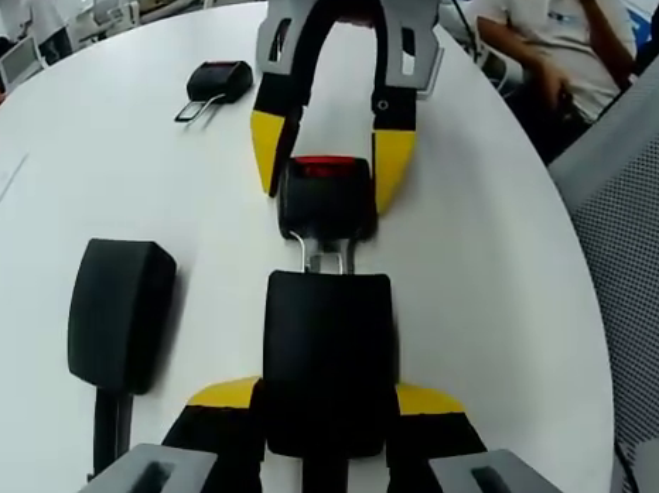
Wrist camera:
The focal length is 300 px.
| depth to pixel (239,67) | 22 cm. |
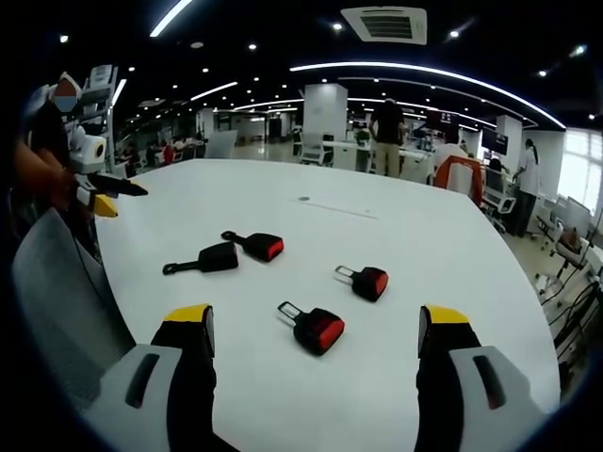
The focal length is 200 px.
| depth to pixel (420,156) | 280 cm. |
